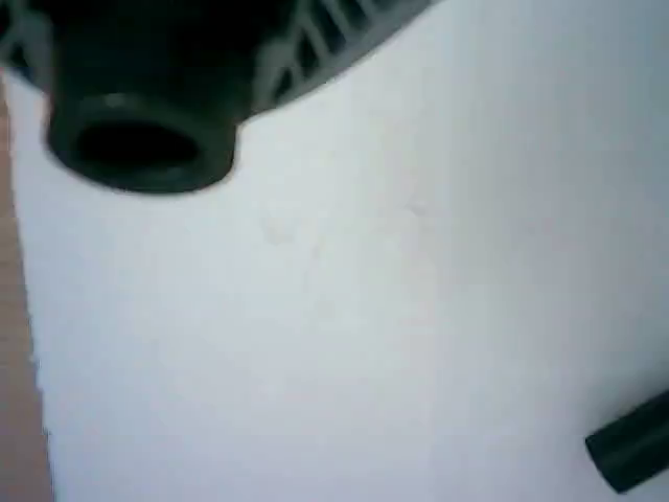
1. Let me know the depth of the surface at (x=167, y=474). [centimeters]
24.0 cm.
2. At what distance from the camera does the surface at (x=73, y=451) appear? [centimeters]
23.7 cm.
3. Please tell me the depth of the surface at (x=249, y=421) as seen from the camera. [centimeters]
25.7 cm.
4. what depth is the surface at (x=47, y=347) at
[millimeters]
254 mm.
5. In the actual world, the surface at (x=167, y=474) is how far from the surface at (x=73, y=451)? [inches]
1.9 in.
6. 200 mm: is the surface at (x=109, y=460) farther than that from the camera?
Yes.
